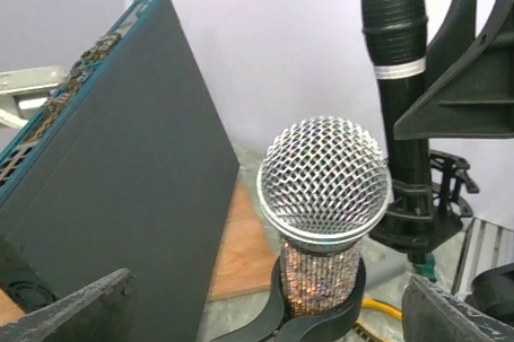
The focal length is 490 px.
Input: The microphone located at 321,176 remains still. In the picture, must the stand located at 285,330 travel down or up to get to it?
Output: Up.
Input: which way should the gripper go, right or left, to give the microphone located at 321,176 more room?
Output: Left.
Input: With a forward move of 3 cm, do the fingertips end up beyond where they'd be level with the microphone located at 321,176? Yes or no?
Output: No.
